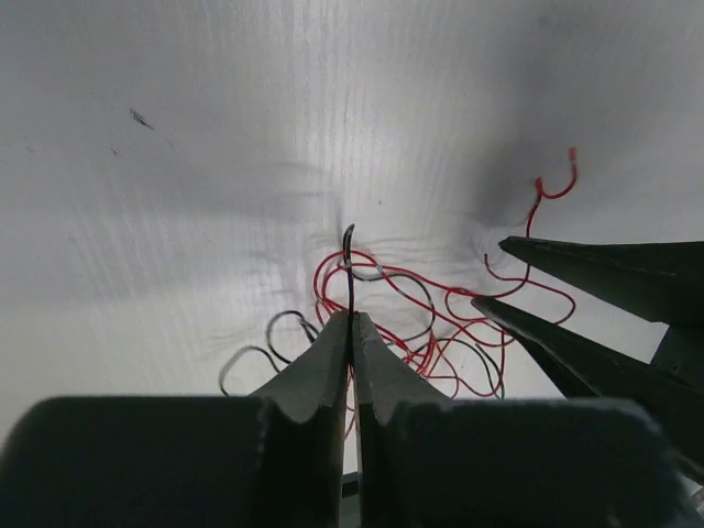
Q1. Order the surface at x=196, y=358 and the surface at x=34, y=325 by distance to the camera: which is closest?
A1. surface at x=34, y=325

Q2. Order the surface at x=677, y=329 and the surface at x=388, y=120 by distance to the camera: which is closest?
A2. surface at x=388, y=120

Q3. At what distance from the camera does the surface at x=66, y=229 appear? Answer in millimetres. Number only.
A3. 141

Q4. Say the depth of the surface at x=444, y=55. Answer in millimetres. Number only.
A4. 140

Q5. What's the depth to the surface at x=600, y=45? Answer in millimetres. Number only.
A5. 155

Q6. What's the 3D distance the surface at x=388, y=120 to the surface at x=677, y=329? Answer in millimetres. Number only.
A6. 149

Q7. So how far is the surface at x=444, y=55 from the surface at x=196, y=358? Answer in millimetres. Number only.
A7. 161

